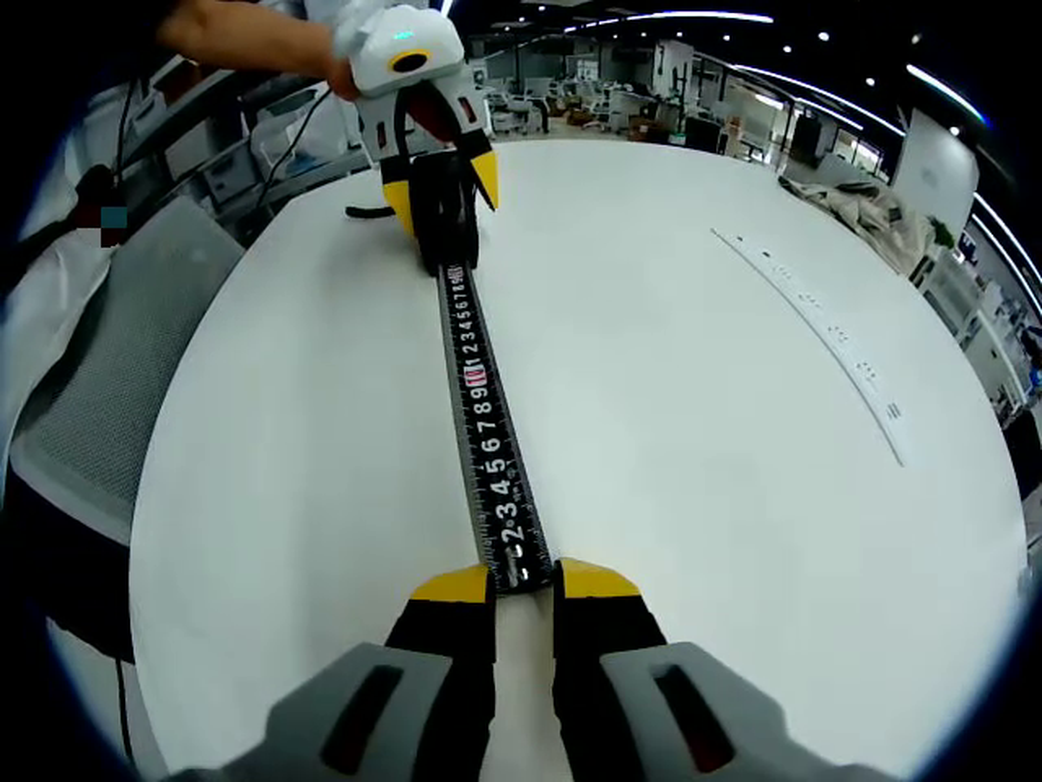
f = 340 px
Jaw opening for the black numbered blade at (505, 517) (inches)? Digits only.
0.9
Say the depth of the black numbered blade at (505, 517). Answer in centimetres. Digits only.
12.5
